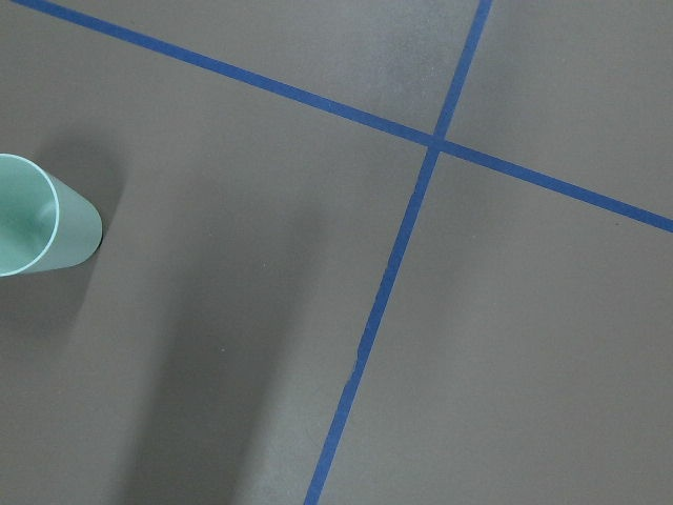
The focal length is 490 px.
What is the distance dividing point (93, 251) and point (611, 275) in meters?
0.42

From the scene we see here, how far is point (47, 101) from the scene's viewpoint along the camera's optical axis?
0.39 meters

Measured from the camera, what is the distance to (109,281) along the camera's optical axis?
384 millimetres

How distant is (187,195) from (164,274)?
2.59 inches

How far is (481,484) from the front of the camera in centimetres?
37.8

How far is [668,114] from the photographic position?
0.41 m

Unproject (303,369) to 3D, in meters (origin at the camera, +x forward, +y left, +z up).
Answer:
(0.382, 0.026, -0.094)

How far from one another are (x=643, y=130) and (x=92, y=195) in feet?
1.50

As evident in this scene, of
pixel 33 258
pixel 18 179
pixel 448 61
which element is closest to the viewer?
pixel 18 179

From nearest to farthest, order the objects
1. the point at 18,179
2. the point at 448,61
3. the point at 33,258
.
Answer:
the point at 18,179 → the point at 33,258 → the point at 448,61

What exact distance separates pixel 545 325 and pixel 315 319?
184 mm

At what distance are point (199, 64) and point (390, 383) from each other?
0.30 m

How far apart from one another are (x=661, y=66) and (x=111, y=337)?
0.51 metres

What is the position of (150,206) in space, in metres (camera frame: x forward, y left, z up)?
(0.389, 0.149, 0.035)

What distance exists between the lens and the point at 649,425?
1.262 feet

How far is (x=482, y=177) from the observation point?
39.8 centimetres

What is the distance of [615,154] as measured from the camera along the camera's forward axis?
402 millimetres

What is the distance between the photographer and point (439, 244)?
39.3cm

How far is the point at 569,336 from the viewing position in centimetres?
38.9

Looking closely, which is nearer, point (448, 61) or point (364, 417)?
point (364, 417)

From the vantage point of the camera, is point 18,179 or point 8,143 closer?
point 18,179

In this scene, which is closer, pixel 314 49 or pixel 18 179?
pixel 18 179

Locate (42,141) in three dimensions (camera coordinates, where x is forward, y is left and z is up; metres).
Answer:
(0.391, 0.238, 0.088)
